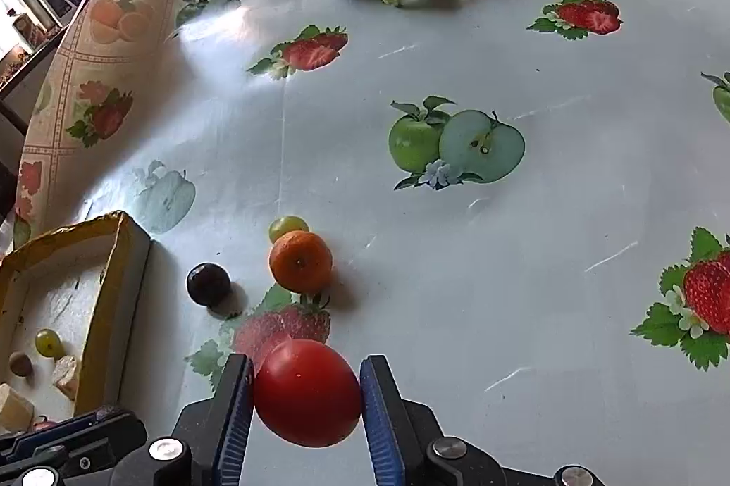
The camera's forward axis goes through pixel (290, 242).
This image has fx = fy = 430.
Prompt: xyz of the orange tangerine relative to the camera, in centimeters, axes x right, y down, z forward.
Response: -0.2, 0.3, 24.1

